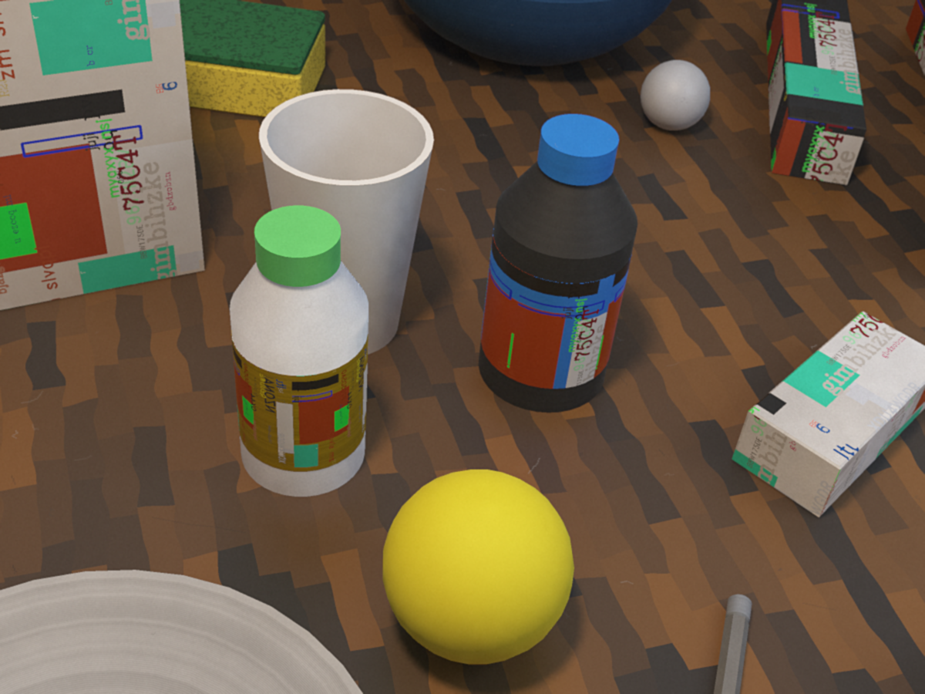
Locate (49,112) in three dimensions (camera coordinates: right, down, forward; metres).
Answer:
(-0.169, -0.096, 0.484)

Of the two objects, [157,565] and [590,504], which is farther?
[590,504]

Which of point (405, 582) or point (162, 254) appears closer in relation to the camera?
point (405, 582)

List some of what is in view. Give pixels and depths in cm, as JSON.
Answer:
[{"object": "ball", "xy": [675, 95], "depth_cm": 66.6}, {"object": "cup", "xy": [360, 207], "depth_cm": 46.6}]

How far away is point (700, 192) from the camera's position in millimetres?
650

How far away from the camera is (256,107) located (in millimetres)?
667

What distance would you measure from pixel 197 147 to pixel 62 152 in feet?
0.50

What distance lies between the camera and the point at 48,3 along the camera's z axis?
17.88 inches

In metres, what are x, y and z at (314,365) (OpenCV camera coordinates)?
(-0.053, 0.007, 0.424)

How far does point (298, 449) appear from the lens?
0.45 m

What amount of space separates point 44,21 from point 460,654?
287 mm

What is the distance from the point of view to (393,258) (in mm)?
498

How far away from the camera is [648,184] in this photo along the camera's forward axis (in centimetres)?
65.2

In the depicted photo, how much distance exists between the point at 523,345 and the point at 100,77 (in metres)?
0.20

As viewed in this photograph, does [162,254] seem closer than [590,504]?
No

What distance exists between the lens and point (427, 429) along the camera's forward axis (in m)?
0.50

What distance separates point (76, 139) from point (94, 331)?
8.8 centimetres

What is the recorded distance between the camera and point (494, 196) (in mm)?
633
